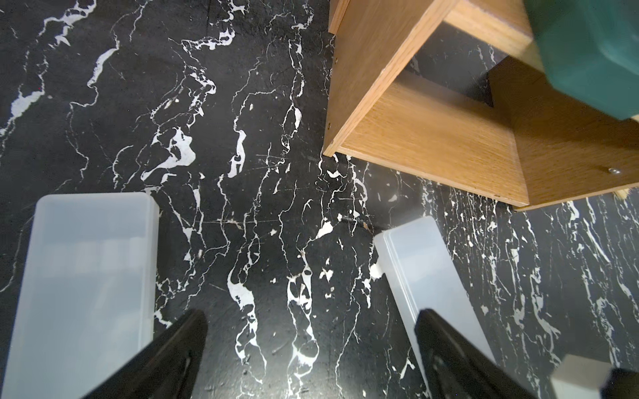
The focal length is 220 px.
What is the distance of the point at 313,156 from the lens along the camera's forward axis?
26.2 centimetres

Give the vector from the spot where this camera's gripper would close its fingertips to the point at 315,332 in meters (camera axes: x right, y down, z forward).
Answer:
(0.003, 0.071, 0.113)

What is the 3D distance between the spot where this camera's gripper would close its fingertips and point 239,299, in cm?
12.7

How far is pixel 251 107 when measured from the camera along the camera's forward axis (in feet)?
0.839

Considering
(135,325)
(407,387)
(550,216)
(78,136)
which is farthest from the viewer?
(550,216)

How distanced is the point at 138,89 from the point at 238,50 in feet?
0.387

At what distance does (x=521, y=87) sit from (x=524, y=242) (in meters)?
0.229

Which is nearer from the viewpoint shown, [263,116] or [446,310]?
[446,310]

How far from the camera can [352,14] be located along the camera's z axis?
0.861 ft

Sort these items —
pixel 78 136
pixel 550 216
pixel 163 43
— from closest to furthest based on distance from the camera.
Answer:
pixel 78 136
pixel 163 43
pixel 550 216

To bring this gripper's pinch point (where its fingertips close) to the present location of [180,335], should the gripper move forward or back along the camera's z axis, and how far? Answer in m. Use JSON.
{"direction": "back", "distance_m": 0.017}

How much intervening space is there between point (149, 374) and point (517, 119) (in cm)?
50.1

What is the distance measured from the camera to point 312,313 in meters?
0.213

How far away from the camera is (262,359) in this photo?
0.190 m

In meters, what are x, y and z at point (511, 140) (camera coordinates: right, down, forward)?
(0.315, -0.081, 0.352)

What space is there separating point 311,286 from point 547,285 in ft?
1.145

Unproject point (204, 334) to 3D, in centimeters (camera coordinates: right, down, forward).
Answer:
(-4.7, 5.7, 9.7)

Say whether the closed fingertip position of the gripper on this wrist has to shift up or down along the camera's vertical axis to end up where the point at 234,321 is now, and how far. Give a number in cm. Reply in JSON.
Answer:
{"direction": "down", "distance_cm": 5.2}

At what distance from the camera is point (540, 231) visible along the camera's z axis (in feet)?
1.127

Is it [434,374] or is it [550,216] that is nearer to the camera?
[434,374]

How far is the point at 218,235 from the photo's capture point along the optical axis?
20.8 centimetres

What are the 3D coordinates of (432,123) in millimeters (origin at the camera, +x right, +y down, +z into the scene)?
(167, -93, 309)

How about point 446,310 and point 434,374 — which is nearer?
point 434,374

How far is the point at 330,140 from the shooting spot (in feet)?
0.805

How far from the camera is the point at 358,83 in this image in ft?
0.639

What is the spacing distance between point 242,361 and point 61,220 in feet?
0.549

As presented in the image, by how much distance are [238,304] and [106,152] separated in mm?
173
